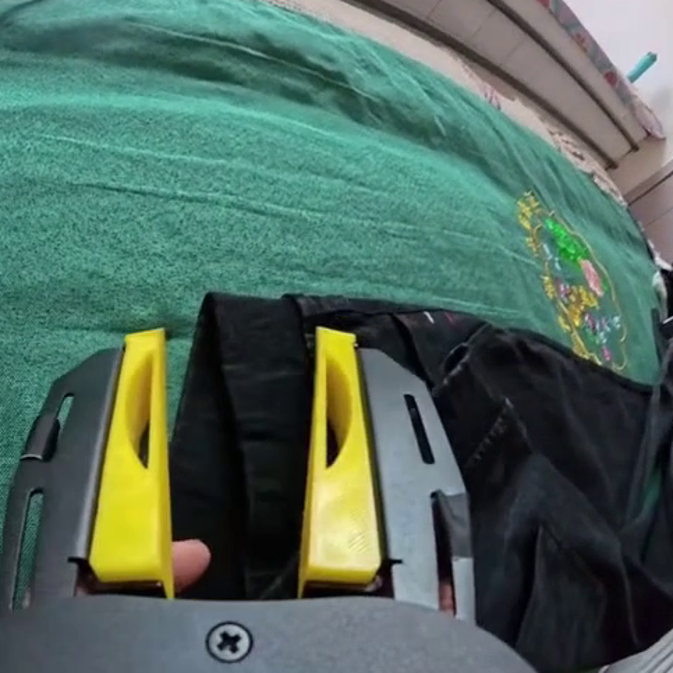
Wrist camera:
Distance of pixel (x=233, y=590) from camera < 100 mm?
A) No
B) Yes
A
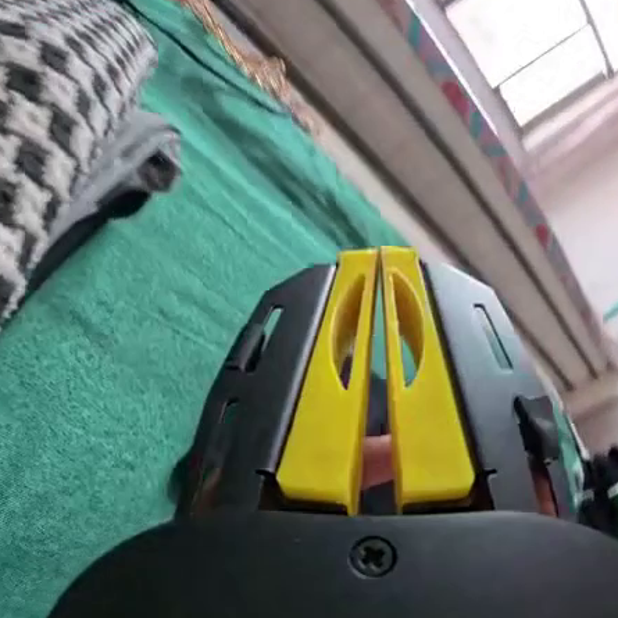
Distance of pixel (x=165, y=282) from camera < 200 mm?
A) No
B) Yes
A
